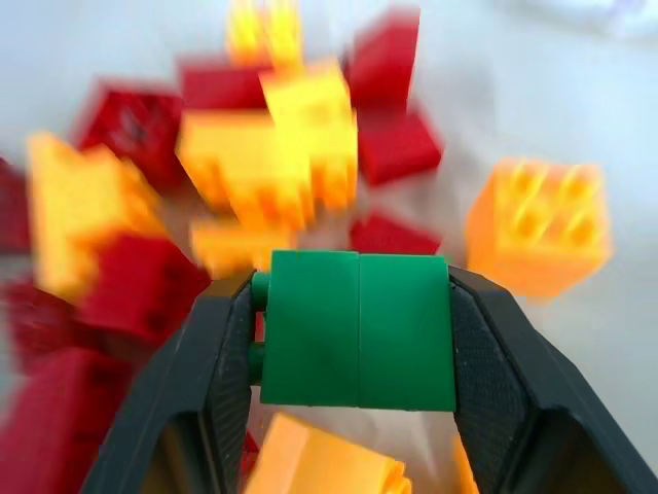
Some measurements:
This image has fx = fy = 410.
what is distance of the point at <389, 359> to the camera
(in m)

0.080

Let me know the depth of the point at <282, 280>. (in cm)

8.8

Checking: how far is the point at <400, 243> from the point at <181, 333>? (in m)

0.090

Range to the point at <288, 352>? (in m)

0.081

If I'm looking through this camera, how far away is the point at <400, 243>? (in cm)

14.1

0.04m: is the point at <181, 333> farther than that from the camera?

yes

